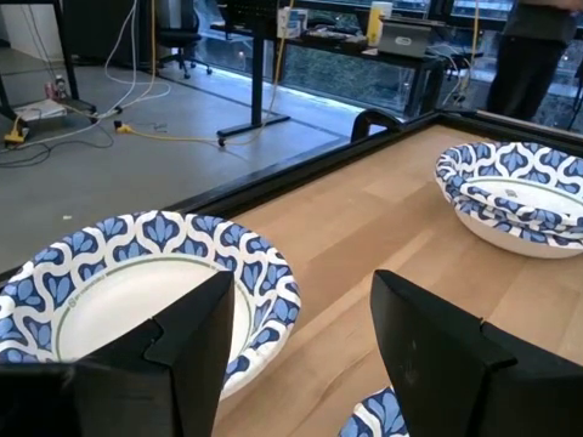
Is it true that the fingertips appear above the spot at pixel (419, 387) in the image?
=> Yes.
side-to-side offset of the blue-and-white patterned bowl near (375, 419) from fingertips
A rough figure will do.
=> Right 4 cm.
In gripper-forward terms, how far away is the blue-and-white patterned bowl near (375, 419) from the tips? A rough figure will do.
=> 5 cm.
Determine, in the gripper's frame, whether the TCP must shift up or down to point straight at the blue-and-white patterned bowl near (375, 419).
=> Down.
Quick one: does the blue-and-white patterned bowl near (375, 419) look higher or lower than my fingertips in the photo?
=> Lower.
